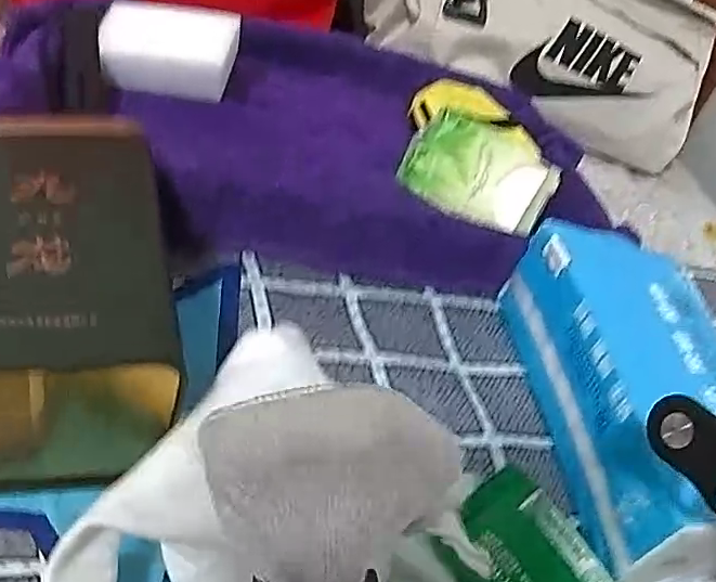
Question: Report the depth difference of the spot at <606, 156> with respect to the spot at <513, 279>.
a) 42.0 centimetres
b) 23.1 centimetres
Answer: b

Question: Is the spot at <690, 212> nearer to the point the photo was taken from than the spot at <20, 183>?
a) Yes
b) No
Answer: b

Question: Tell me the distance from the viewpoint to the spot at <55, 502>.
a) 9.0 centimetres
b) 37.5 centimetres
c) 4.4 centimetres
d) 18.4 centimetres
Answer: d

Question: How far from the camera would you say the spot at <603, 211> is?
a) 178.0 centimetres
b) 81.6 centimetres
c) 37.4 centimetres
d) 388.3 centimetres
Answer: c

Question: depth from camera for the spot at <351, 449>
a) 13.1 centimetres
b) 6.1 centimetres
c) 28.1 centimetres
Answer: a

